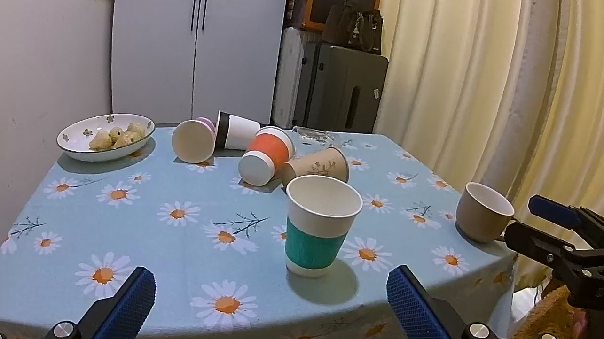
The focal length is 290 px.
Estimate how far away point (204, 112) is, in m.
1.71
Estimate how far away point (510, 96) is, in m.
0.68
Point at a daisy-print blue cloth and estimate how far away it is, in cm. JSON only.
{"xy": [236, 329], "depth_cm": 23.6}
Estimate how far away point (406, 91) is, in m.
1.25
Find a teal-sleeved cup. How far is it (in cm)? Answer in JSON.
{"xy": [309, 247], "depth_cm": 27.5}
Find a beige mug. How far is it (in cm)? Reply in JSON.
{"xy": [484, 211], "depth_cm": 35.3}
